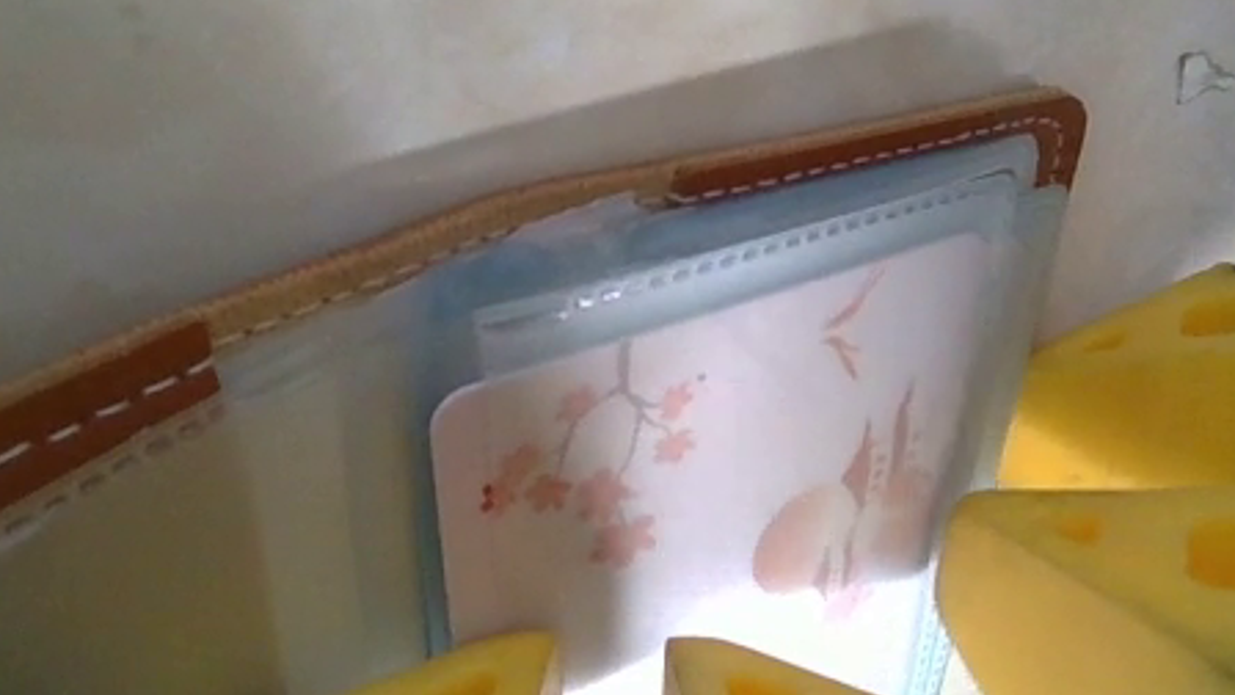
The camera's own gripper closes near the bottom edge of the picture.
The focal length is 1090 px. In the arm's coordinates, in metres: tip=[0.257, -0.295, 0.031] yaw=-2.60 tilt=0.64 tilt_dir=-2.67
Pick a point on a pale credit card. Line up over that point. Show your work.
Pale credit card: pixel (704, 450)
Where the gripper would land: (582, 655)
Offset right in the picture ~ 0.013 m
Offset up in the picture ~ 0.018 m
Picture right, in the arm's axes = (cos(yaw), sin(yaw)) = (cos(-2.60), sin(-2.60)) = (-0.857, -0.516)
Picture up, in the arm's axes = (-sin(yaw), cos(yaw)) = (0.516, -0.857)
Move = offset right * picture right + offset up * picture up = 0.013 * (-0.857, -0.516) + 0.018 * (0.516, -0.857) = (-0.002, -0.022) m
New position = tip + move = (0.257, -0.295) + (-0.002, -0.022) = (0.255, -0.317) m
Distance to move = sqrt((-0.002)**2 + (-0.022)**2) = 0.022 m
Lined up to begin with (within 0.02 m)? 0.022 >= 0.02, so no
